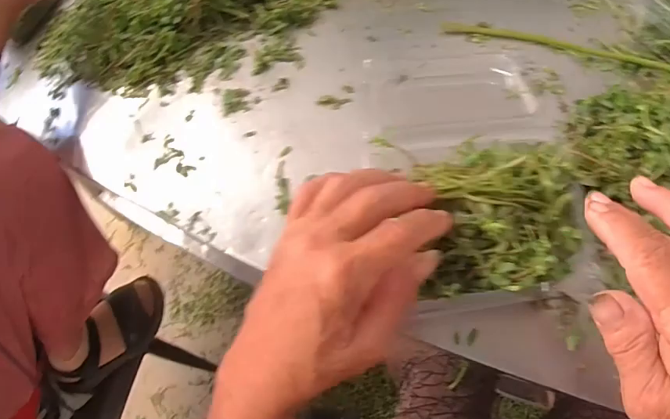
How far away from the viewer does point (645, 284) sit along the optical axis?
16.8 centimetres

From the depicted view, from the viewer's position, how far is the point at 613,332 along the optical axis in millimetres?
169

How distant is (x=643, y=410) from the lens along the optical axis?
0.527ft

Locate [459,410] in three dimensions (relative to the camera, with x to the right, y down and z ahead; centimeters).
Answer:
(10.8, 18.7, 41.0)

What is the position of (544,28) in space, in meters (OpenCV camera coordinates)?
(0.177, -0.167, 0.383)

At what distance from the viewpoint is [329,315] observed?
220mm

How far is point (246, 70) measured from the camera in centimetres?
40.4

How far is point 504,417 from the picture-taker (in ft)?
2.835

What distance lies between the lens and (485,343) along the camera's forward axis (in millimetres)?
278

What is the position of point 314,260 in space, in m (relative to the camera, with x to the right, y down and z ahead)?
(-0.010, 0.023, 0.224)

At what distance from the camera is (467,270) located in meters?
0.259

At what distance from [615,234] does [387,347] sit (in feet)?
0.407

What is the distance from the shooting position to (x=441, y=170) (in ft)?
0.909
